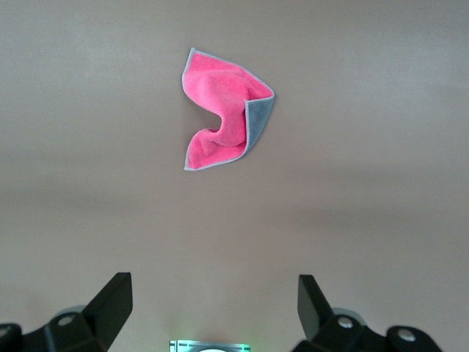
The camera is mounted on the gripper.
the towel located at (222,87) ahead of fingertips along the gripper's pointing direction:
36.2 cm
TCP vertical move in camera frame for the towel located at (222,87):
up
